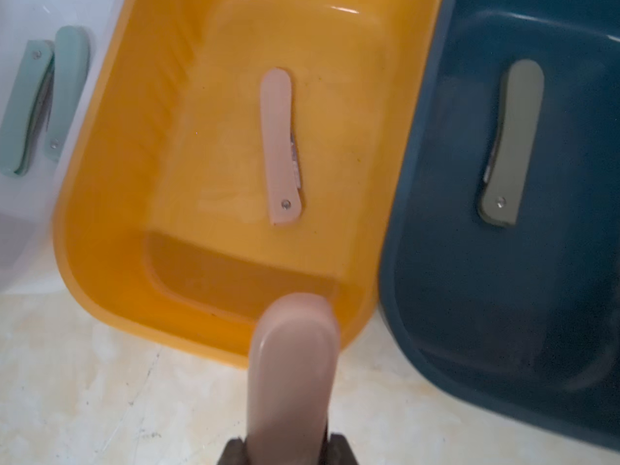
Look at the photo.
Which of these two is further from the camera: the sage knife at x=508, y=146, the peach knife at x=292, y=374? the sage knife
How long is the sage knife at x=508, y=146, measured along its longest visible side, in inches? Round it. Around 4 in long.
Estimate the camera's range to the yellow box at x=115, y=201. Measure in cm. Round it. That's 20 cm.
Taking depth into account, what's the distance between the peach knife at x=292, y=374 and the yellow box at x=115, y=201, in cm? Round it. Looks like 17 cm.
